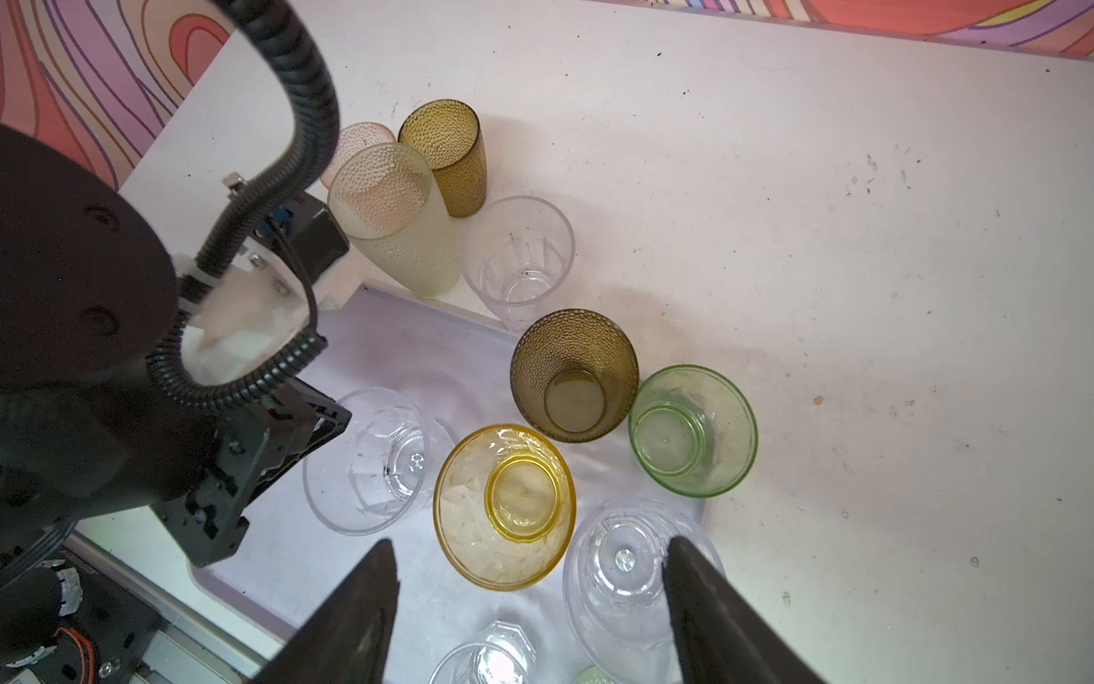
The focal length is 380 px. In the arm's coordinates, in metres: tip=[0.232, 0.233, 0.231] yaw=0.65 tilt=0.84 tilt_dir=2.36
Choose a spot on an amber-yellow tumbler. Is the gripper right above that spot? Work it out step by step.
Amber-yellow tumbler: at (506, 506)
Going straight down, the gripper lands at: (560, 516)
Offset right in the image ≈ -0.043 m
Offset up in the image ≈ 0.006 m
Image right, in the arm's axes = (cos(yaw), sin(yaw)) = (cos(0.65), sin(0.65)) = (0.796, 0.605)
Image up, in the arm's axes = (-sin(yaw), cos(yaw)) = (-0.605, 0.796)
Move = offset right × image right + offset up × image up = -0.043 × (0.796, 0.605) + 0.006 × (-0.605, 0.796) = (-0.038, -0.021) m
Goal = tip + move = (0.232, 0.233) + (-0.038, -0.021) = (0.194, 0.212) m
Length of the move = √((-0.038)² + (-0.021)²) = 0.043 m
Lined up (within 0.02 m)? 0.043 ≥ 0.02, so no
